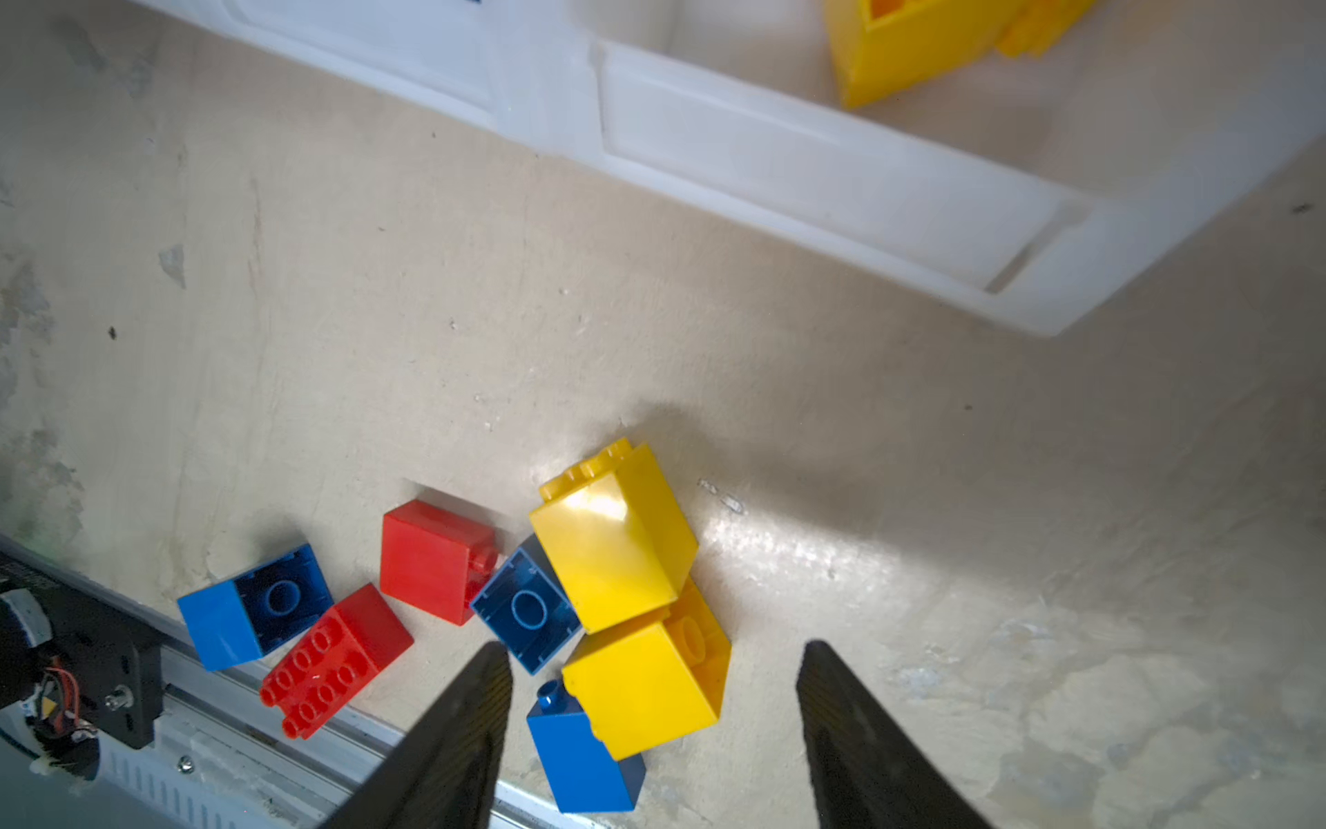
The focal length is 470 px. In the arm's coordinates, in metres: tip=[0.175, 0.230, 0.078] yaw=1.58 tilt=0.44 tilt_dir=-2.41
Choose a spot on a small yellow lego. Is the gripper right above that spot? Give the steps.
Small yellow lego: at (646, 671)
Spot straight below the gripper: (697, 567)
Offset right in the image ≈ -0.012 m
Offset up in the image ≈ -0.026 m
Image right, in the arm's axes = (cos(yaw), sin(yaw)) = (cos(1.58), sin(1.58)) = (-0.009, 1.000)
Image up, in the arm's axes = (-sin(yaw), cos(yaw)) = (-1.000, -0.009)
Move = offset right · image right + offset up · image up = -0.012 · (-0.009, 1.000) + (-0.026) · (-1.000, -0.009) = (0.026, -0.012) m
Target = tip + move = (0.175, 0.230) + (0.026, -0.012) = (0.201, 0.218) m
Distance to move = √(0.026² + (-0.012)²) = 0.029 m
Lined up (within 0.02 m)? 0.029 ≥ 0.02, so no
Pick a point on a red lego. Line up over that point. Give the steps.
Red lego: at (439, 550)
Spot straight below the gripper: (697, 567)
Offset right in the image ≈ -0.096 m
Offset up in the image ≈ -0.009 m (measured parallel to the ground, though from here the point appears above the landing spot)
Image right, in the arm's axes = (cos(yaw), sin(yaw)) = (cos(1.58), sin(1.58)) = (-0.009, 1.000)
Image up, in the arm's axes = (-sin(yaw), cos(yaw)) = (-1.000, -0.009)
Move = offset right · image right + offset up · image up = -0.096 · (-0.009, 1.000) + (-0.009) · (-1.000, -0.009) = (0.010, -0.096) m
Target = tip + move = (0.175, 0.230) + (0.010, -0.096) = (0.185, 0.134) m
Distance to move = √(0.010² + (-0.096)²) = 0.097 m
Lined up before the move (within 0.02 m)? 0.097 ≥ 0.02, so no
